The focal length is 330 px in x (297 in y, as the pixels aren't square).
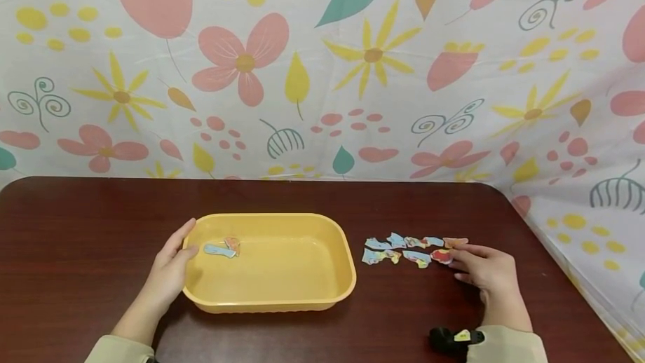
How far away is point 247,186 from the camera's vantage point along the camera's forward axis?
2.206 feet

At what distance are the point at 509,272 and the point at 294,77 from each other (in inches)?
17.08

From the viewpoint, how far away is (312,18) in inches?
16.65

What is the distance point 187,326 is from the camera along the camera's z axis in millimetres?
437

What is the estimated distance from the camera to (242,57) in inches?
17.39

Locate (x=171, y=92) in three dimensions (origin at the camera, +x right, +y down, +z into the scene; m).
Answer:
(-0.221, -0.146, 0.463)

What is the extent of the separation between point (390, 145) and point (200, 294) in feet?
1.385

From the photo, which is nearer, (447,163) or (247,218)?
(247,218)

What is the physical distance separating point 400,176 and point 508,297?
12.40 inches

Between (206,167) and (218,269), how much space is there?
0.227 m

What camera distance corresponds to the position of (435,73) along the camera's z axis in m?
0.487

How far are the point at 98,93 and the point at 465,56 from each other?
50.8 cm

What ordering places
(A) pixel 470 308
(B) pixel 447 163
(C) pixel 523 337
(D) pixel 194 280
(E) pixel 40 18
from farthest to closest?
(B) pixel 447 163 → (A) pixel 470 308 → (D) pixel 194 280 → (C) pixel 523 337 → (E) pixel 40 18

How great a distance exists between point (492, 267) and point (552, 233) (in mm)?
228

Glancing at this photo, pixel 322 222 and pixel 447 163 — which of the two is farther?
pixel 447 163

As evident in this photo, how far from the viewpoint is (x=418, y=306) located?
52.7cm

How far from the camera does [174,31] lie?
394mm

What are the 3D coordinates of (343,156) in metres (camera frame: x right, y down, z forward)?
(0.037, -0.052, 0.648)

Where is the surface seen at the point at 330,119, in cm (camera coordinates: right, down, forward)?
(1.1, -11.2, 55.8)

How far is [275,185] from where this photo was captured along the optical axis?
2.294 feet

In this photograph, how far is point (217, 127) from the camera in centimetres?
53.7

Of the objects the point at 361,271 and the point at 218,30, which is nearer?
the point at 218,30

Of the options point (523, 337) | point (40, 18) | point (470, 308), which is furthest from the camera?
point (470, 308)
